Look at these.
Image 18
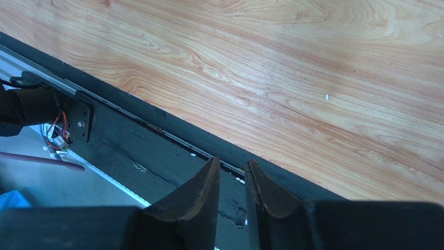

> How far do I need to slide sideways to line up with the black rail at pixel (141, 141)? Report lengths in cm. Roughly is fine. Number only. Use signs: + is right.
-14
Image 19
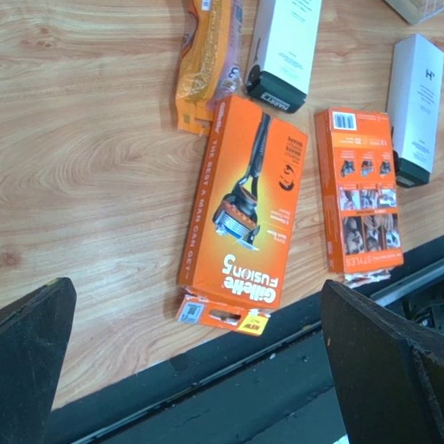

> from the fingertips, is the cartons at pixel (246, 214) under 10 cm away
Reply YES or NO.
NO.
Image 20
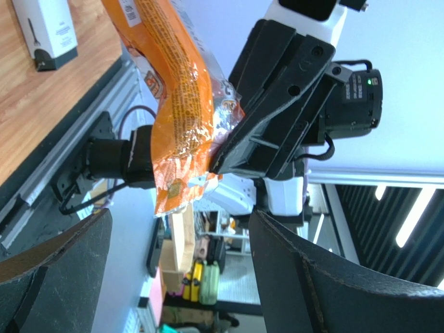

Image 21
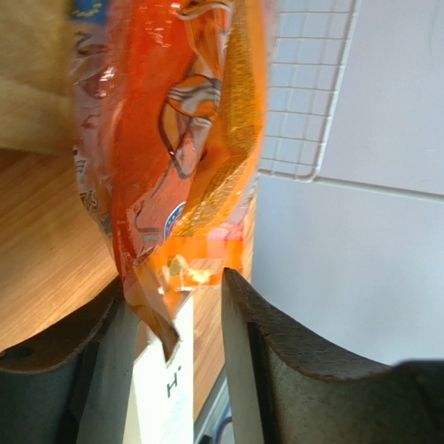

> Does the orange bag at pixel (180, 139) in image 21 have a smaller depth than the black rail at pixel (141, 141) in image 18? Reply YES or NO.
YES.
